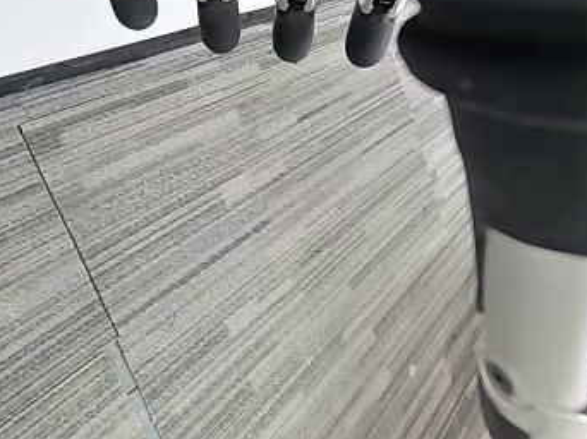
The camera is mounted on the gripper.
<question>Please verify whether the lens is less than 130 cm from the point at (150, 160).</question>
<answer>yes</answer>
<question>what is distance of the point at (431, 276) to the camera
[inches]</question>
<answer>roughly 55.5 in</answer>
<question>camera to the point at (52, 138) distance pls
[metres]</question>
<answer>roughly 0.658 m</answer>
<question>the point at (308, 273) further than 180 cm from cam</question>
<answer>no</answer>
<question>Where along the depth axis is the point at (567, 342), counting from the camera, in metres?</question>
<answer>roughly 0.077 m</answer>
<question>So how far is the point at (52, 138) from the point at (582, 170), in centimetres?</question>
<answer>roughly 69.0 cm</answer>
